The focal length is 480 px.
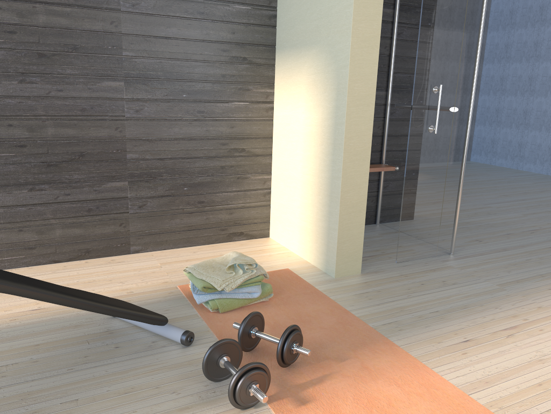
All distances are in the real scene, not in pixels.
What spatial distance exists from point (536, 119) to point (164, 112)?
20.5ft

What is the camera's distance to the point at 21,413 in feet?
5.35

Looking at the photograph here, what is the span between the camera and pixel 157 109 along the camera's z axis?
3050mm

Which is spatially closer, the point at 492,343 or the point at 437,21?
the point at 492,343

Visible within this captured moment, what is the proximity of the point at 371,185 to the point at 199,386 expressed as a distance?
2.60 meters

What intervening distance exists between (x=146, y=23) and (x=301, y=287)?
184 centimetres

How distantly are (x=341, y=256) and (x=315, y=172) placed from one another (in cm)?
55

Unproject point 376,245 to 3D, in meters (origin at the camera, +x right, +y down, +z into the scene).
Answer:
(0.75, 0.28, 3.57)

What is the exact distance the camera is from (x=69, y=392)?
1749 millimetres

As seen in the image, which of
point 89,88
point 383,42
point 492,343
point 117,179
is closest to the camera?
point 492,343

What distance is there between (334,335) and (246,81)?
1.87m

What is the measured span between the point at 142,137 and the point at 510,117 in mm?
6511

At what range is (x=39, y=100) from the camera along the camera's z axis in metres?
2.73

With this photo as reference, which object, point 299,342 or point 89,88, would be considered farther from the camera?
point 89,88

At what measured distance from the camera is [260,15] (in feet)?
10.6

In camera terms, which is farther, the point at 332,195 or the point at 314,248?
the point at 314,248

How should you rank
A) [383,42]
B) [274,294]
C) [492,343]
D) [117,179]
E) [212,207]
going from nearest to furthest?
[492,343]
[274,294]
[117,179]
[212,207]
[383,42]

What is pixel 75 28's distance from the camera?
2.74 metres

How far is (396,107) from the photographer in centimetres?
372

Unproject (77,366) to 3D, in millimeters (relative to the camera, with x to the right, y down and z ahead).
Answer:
(-792, 639, 1910)

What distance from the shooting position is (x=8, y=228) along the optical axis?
282 cm

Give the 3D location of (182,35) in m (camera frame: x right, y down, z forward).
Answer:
(-0.59, -1.08, 3.02)

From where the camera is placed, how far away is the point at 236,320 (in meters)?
2.33
